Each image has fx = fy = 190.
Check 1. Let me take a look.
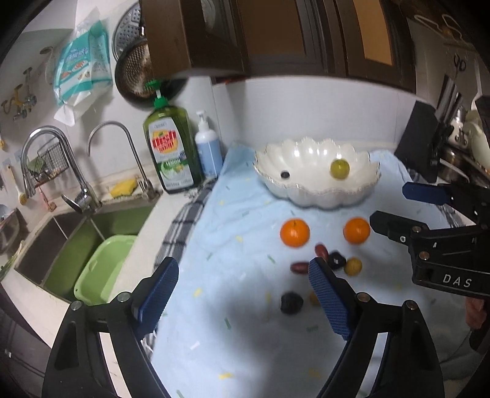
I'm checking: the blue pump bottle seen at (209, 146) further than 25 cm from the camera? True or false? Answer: True
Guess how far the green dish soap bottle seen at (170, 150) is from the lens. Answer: 40.1 cm
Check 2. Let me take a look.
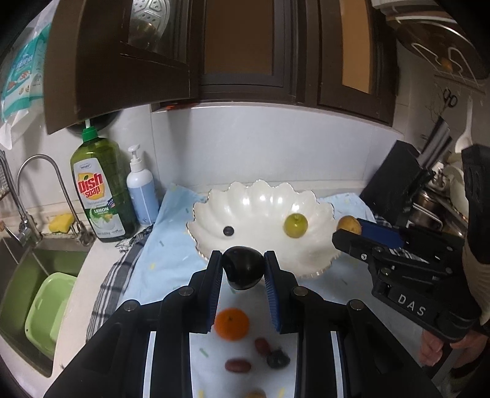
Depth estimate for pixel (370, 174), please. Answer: 51.0 cm
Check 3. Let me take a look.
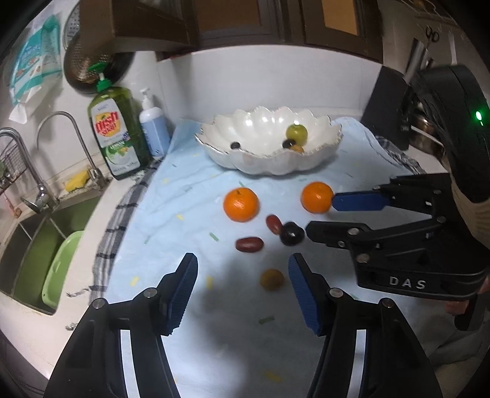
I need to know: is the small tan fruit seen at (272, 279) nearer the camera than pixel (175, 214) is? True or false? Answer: True
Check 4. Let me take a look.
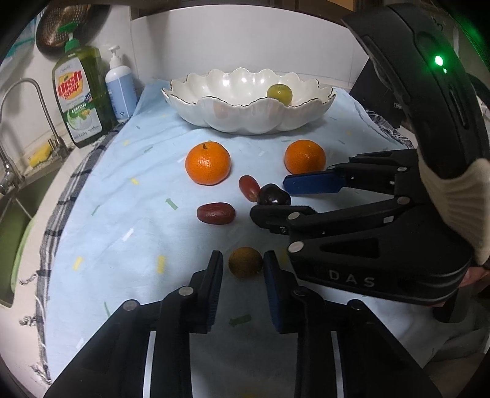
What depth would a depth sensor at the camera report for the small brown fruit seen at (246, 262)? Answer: 11.8 cm
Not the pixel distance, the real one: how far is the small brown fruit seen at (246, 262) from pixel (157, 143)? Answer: 21.7 cm
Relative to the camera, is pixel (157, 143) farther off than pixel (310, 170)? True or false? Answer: True
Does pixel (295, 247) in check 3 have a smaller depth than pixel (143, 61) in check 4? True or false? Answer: True
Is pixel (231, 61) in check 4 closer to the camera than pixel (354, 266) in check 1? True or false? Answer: False
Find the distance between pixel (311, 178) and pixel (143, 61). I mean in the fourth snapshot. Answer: 43.6 cm
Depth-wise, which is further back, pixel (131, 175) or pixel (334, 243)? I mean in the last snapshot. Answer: Pixel (131, 175)
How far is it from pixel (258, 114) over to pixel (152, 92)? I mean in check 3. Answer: 28.1 cm
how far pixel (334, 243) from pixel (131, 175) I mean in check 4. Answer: 21.8 cm
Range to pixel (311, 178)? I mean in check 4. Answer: 14.7 cm
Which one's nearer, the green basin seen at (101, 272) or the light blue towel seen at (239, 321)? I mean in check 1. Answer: The light blue towel
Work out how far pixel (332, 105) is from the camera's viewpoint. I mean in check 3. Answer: 46.5 cm
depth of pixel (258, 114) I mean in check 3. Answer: 43.9 cm
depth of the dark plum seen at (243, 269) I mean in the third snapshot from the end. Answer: 10.8 cm
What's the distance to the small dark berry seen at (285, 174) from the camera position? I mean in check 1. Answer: 43.3 cm
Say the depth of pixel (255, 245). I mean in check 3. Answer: 20.5 cm
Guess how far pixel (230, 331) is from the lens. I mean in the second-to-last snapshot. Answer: 14.3 cm
